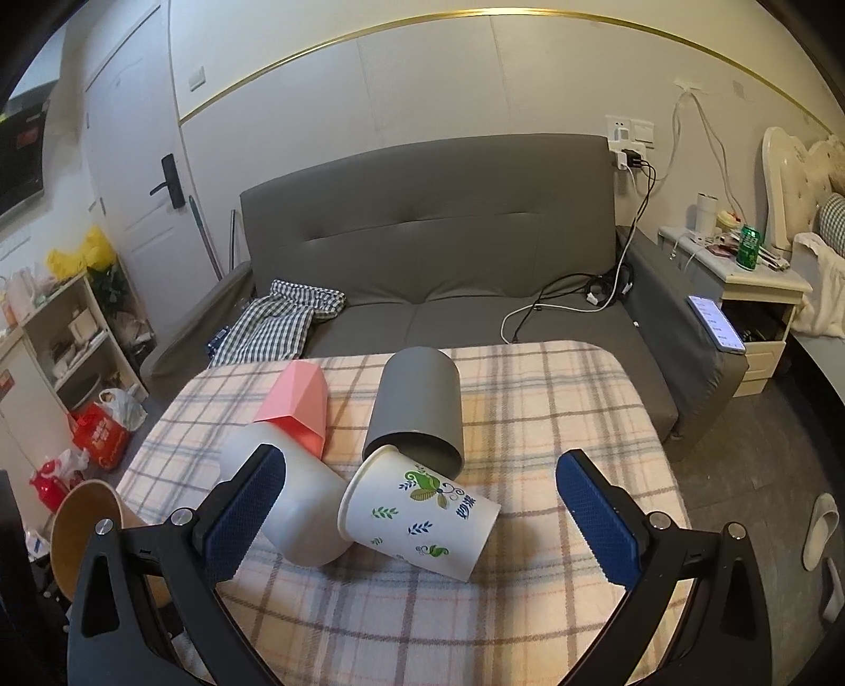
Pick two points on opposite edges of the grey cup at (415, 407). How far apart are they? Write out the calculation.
True size ≈ 6.5 cm
Edge pixels: (376, 398), (461, 418)
Size in the image = √((461 − 376)² + (418 − 398)²) = 87 px
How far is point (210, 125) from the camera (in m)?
0.79
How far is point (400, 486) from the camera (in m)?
0.17
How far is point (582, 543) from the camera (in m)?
0.17
